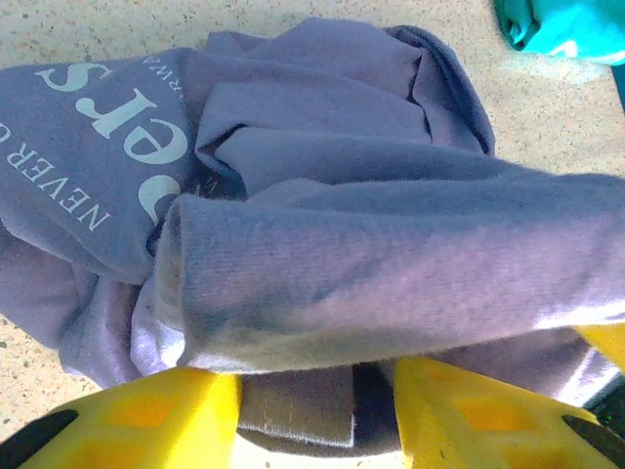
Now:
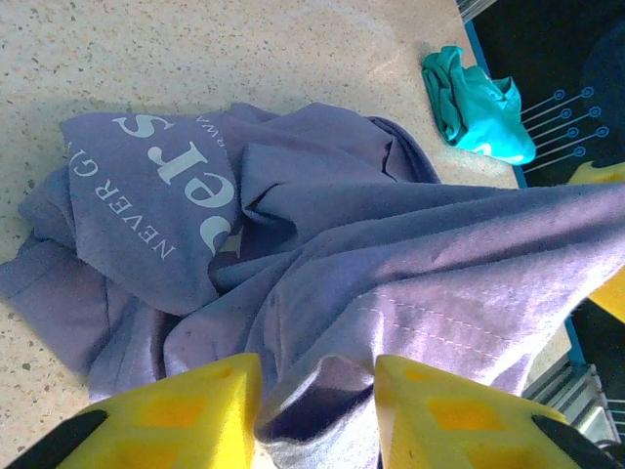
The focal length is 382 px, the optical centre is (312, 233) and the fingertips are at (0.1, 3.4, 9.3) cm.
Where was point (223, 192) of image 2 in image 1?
[173, 145]
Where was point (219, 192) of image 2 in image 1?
[168, 145]
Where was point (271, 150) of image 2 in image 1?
[247, 87]
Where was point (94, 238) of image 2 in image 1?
[13, 213]
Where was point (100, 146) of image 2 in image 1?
[14, 106]
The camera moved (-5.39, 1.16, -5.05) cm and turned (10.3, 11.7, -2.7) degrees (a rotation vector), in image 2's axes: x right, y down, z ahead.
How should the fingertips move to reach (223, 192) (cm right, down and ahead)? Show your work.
In image 1: (173, 145)
Lens distortion: small
With the camera's turn undone = (173, 145) rotated by (-10.3, -11.7, 2.7) degrees = (85, 201)
Shift in x = 85 - 223 = -138 px
Pixels from centre = 85 - 312 = -227 px
Depth = (focal length * move right - pixels from centre * move ahead) / shift = (382 * (-5.39) - (-227) * (-5.05)) / (-138) = (-2058.98 - 1146.35) / (-138) = -3205.33 / (-138) = 23.2 cm
Right of the camera = (x - centre x) * depth / focal length = (223 - 312) * 23.2 / 382 = -5.4 cm
Down from the camera = (y - centre y) * depth / focal length = (192 - 233) * 23.2 / 382 = -2.5 cm
From the fingertips = (right, down, depth) - fingertips = (-5.4, -2.5, 23.2) - (0.1, 3.4, 9.3) = (-5.5, -5.9, 13.9) cm
Between the fingers? no
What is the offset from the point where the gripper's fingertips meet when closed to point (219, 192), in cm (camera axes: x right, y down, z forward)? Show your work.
In image 1: (168, 145)
Lens distortion: small
With the camera's turn undone = (168, 145) rotated by (-10.3, -11.7, 2.7) degrees = (79, 201)
Shift in x = 79 - 219 = -140 px
Pixels from centre = 79 - 312 = -233 px
Depth = (focal length * move right - pixels from centre * move ahead) / shift = (382 * (-5.39) - (-233) * (-5.05)) / (-140) = (-2058.98 - 1176.65) / (-140) = -3235.63 / (-140) = 23.1 cm
Right of the camera = (x - centre x) * depth / focal length = (219 - 312) * 23.1 / 382 = -5.6 cm
Down from the camera = (y - centre y) * depth / focal length = (192 - 233) * 23.1 / 382 = -2.5 cm
From the fingertips = (right, down, depth) - fingertips = (-5.6, -2.5, 23.1) - (0.1, 3.4, 9.3) = (-5.7, -5.9, 13.8) cm
Between the fingers? no
